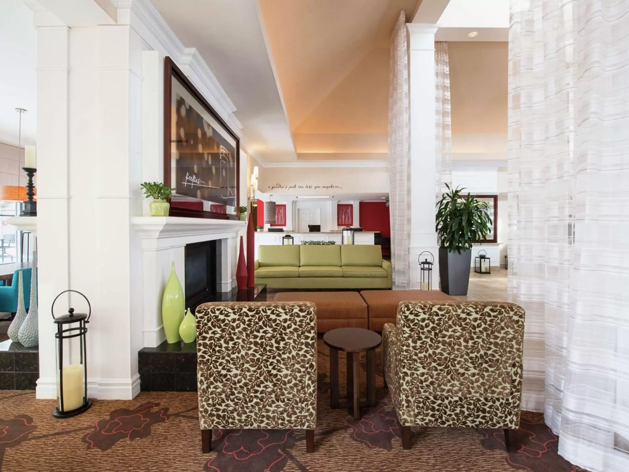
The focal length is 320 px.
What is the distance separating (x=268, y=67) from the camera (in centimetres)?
326

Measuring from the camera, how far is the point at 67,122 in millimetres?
2164

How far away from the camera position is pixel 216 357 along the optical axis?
160 centimetres

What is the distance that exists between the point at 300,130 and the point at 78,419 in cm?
729

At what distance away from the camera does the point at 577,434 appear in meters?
1.62

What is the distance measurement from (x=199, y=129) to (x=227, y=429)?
99.4 inches

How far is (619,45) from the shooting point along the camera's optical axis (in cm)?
150

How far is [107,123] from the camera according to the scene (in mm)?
2151

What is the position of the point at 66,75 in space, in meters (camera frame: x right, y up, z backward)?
(-1.68, 1.09, -2.14)

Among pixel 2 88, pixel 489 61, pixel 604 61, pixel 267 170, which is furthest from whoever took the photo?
pixel 267 170

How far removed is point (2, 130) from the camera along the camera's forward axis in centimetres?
514

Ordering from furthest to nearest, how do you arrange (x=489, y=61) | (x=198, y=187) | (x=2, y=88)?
(x=489, y=61) > (x=2, y=88) > (x=198, y=187)

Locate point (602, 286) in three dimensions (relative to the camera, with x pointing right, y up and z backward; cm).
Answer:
(134, -24, -155)

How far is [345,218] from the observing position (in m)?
11.1

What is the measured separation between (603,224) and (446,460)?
1372 millimetres

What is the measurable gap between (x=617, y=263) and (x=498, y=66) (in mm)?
6687

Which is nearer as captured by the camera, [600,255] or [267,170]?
[600,255]

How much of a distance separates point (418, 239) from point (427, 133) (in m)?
1.48

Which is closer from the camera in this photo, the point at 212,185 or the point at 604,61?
the point at 604,61

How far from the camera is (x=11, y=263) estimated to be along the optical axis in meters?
5.23

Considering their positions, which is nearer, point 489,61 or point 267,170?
point 489,61

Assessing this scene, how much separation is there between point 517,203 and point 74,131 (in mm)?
3040

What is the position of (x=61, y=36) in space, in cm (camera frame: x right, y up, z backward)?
(-172, 135, -215)
